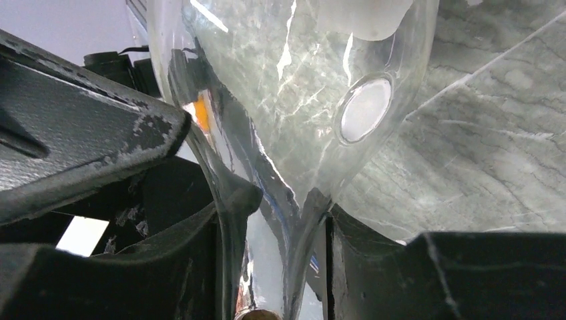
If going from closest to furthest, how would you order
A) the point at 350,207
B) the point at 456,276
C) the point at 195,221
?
1. the point at 456,276
2. the point at 195,221
3. the point at 350,207

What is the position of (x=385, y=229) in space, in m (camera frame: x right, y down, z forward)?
(0.074, 0.054, 0.220)

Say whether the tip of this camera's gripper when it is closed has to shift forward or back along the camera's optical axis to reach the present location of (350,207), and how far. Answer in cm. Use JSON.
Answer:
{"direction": "forward", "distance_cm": 9.7}

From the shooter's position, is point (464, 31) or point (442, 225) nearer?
point (464, 31)

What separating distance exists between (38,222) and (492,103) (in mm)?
225

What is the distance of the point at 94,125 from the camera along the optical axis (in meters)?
0.070

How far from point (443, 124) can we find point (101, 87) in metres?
0.153

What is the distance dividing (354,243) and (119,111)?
6.8 cm

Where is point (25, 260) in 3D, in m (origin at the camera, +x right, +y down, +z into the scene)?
(-0.031, 0.012, 0.034)

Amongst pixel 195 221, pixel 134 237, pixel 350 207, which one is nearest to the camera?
pixel 195 221

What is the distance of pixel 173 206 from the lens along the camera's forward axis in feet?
0.523

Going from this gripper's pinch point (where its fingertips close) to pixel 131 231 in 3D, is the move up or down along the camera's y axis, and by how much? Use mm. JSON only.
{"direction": "down", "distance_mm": 22}

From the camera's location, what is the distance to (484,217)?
6.04 inches

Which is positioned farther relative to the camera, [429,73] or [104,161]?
[429,73]

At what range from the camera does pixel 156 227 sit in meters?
0.156

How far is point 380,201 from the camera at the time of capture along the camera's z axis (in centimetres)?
21.4

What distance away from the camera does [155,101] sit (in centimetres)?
7.1

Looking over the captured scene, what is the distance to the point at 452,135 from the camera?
151mm

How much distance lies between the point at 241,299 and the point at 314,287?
26.2cm

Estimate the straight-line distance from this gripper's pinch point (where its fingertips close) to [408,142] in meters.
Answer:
0.088

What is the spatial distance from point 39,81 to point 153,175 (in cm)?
9.6

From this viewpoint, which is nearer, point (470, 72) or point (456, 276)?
point (456, 276)

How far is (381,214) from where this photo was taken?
218 millimetres

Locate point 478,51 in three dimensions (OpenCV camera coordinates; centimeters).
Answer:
(8.5, -4.8, 12.8)

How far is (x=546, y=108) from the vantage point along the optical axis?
116mm

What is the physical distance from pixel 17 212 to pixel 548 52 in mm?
179

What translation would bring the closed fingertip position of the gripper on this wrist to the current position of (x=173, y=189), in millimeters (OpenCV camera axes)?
(-59, -2, 13)
